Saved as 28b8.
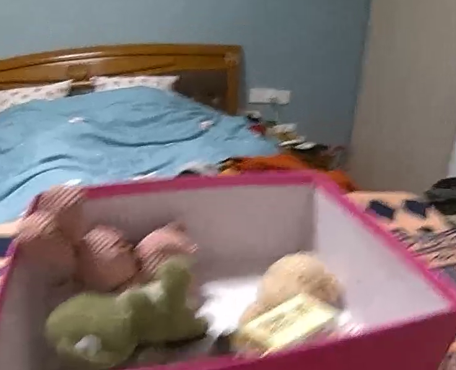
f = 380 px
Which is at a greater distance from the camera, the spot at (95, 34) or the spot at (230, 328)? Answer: the spot at (95, 34)
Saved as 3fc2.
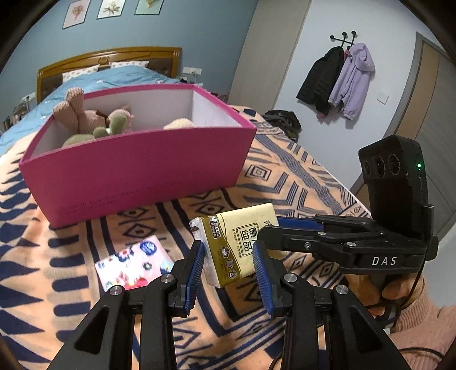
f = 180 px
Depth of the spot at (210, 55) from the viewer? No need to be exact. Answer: approx. 1.7m
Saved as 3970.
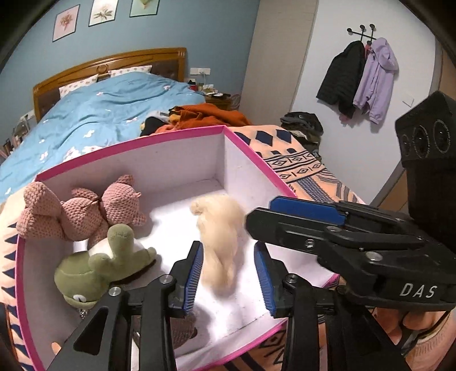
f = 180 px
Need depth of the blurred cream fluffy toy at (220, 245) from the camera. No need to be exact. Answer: approx. 0.2m
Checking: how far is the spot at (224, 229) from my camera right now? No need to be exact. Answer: approx. 0.2m
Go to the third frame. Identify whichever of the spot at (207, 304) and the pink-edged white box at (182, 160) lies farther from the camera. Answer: the pink-edged white box at (182, 160)
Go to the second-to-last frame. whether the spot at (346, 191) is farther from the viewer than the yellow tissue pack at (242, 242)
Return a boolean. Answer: true
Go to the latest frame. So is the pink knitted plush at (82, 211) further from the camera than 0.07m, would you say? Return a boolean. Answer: true
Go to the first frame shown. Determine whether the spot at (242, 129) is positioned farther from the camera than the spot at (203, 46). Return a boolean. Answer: false
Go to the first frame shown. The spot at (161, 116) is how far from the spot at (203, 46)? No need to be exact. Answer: approx. 0.6m
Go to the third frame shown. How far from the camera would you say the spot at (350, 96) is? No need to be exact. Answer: approx. 0.9m
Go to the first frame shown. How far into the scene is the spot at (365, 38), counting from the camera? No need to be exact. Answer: approx. 2.3m
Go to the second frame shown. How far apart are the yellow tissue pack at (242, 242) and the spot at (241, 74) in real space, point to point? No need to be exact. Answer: approx. 2.5m
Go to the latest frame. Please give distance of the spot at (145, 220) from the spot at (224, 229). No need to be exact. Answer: approx. 0.1m
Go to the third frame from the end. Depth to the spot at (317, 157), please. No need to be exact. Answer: approx. 2.1m
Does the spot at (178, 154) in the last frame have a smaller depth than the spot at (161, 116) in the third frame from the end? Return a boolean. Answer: true
